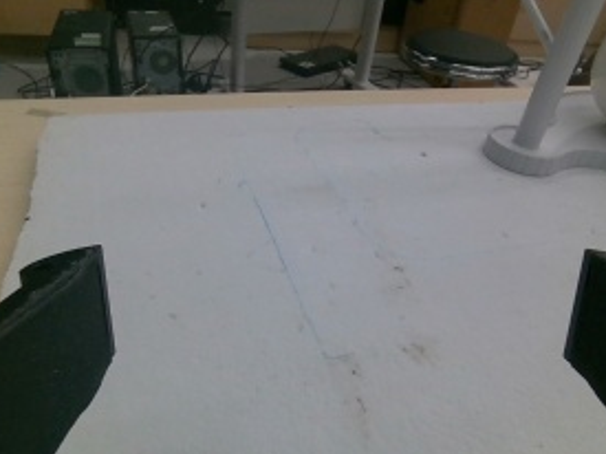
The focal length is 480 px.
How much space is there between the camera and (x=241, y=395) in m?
0.19

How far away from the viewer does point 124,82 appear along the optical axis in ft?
5.21

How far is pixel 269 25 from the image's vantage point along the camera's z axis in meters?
1.82

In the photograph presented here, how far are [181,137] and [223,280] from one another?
15.7 centimetres

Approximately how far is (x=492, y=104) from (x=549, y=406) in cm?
34.6

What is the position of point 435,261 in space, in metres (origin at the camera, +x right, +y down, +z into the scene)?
(0.075, 0.020, 0.274)

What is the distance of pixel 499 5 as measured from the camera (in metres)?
2.13

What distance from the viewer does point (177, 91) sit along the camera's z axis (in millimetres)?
1613

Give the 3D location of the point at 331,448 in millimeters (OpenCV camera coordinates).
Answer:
(11, 84, 178)

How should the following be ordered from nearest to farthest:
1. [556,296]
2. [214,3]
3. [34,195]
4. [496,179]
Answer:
[556,296]
[34,195]
[496,179]
[214,3]

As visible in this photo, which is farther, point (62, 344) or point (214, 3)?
point (214, 3)

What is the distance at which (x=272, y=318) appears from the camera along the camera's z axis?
0.23 meters

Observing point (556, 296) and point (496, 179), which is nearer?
point (556, 296)

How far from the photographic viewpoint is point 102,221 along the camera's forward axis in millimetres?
270

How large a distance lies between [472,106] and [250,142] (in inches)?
9.21

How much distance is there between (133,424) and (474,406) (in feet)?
0.45

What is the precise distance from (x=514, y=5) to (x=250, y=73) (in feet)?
3.97

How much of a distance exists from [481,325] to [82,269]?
20.9cm

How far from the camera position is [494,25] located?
2.18 metres

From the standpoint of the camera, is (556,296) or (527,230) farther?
(527,230)

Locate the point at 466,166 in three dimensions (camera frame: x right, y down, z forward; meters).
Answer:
(0.124, -0.046, 0.368)

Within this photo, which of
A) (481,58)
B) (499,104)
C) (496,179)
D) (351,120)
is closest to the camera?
(496,179)

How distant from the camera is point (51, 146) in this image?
32.9 centimetres
